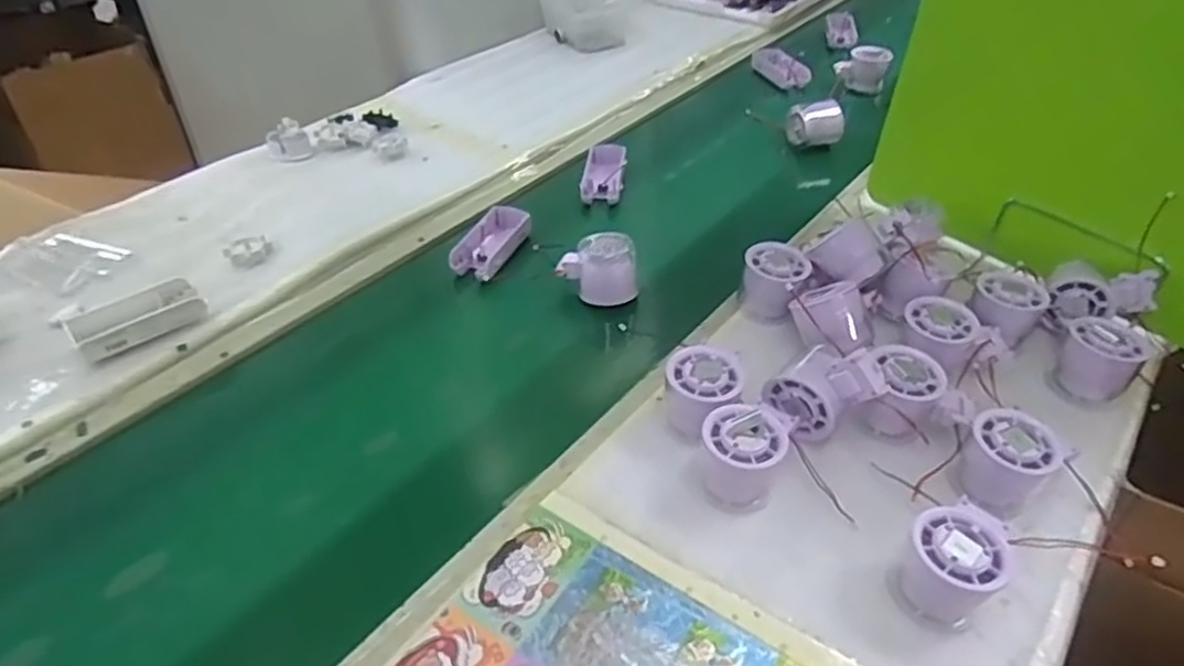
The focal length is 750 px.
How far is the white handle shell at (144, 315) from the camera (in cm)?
68.2
